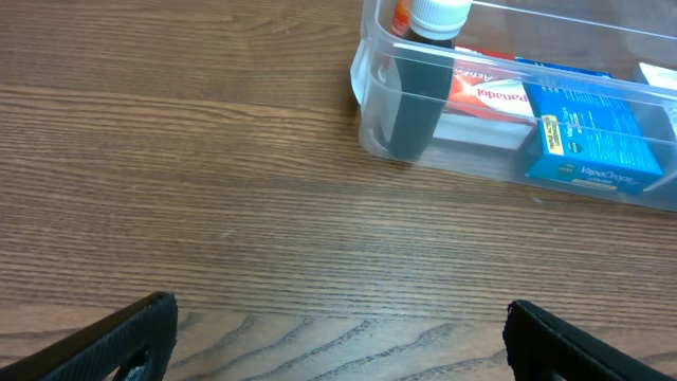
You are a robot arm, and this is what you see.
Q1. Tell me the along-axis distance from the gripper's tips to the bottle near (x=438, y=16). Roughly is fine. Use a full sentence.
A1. The approach-axis offset between the TCP and the bottle near (x=438, y=16) is 0.12 meters.

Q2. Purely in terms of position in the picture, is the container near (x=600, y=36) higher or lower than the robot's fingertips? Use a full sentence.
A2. The container near (x=600, y=36) is higher in the picture.

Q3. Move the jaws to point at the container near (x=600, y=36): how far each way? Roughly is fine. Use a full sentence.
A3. Lining the jaws up with the container requires a translation of 0.21 meters right and 0.06 meters up.

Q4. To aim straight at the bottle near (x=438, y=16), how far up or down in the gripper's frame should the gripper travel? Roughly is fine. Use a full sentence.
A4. The vertical component of the bottle near (x=438, y=16)'s offset from the gripper axis, in the wrist image, is 0.08 meters up.

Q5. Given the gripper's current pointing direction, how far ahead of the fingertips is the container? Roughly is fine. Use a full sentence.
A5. Projected onto the approach axis, the distance from the fingertips to the container comes to 0.23 meters.

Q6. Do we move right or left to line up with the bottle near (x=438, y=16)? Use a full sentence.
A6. In the photo, the bottle near (x=438, y=16) is found to the right of the gripper.

